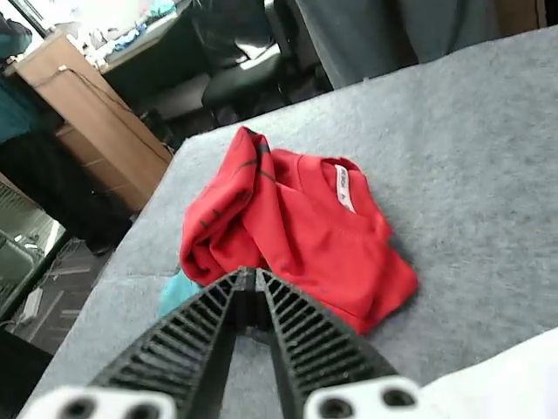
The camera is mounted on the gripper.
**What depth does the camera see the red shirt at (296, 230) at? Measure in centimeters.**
~30.6 centimeters

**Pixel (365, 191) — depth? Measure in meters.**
~0.333 meters

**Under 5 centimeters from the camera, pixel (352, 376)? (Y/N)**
N

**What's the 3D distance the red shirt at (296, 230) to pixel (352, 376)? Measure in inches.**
~8.8 inches

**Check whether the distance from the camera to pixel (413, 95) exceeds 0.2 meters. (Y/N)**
Y

